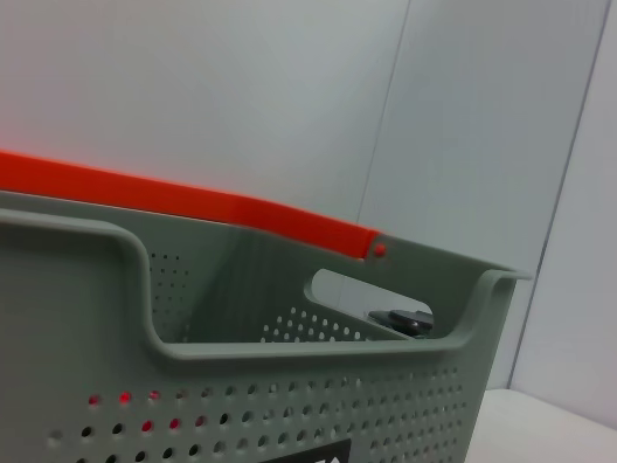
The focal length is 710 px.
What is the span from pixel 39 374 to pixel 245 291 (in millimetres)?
354

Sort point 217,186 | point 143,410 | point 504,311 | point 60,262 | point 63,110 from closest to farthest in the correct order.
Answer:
point 60,262, point 143,410, point 504,311, point 63,110, point 217,186

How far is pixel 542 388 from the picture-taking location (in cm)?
95.2

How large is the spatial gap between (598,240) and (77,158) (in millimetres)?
690

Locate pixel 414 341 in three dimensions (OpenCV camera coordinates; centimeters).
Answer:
(4.7, 5.0, 32.1)

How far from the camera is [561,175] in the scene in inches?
37.27

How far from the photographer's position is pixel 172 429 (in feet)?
0.773

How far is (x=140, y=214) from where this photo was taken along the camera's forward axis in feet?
1.628

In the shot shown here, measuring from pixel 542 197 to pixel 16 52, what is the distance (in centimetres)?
68.8

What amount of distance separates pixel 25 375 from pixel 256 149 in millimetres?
395

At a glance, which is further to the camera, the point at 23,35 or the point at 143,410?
the point at 23,35

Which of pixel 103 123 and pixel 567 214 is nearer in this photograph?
pixel 103 123

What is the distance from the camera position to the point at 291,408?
272mm

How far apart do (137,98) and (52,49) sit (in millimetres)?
66

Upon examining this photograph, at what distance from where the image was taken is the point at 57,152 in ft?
1.519

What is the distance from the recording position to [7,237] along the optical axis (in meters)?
0.183

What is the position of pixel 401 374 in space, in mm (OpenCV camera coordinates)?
(42, 65, 322)

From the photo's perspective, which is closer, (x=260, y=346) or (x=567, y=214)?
(x=260, y=346)

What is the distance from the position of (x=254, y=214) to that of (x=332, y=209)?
0.387ft

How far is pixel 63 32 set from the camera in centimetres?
44.8

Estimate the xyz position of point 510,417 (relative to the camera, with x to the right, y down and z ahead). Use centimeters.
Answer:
(23.3, 21.6, 83.2)

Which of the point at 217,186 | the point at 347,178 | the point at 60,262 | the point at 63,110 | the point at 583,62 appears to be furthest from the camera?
the point at 583,62

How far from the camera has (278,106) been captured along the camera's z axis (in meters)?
0.581
